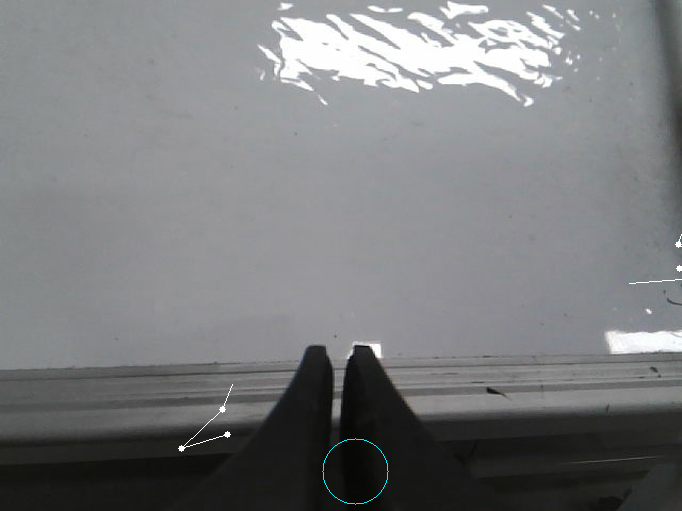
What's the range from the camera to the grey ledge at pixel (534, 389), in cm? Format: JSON {"estimate_cm": 19}
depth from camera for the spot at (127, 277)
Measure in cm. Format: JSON {"estimate_cm": 18}
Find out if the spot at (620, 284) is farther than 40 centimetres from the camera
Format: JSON {"estimate": false}
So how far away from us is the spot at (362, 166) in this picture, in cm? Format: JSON {"estimate_cm": 20}
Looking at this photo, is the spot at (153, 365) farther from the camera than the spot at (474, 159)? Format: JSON {"estimate": false}
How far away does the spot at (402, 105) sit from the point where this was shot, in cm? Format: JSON {"estimate_cm": 20}
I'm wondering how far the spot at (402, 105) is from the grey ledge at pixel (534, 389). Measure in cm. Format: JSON {"estimate_cm": 11}
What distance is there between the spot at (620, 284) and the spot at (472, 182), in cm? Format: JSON {"estimate_cm": 7}
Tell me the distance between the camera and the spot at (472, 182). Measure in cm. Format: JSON {"estimate_cm": 20}
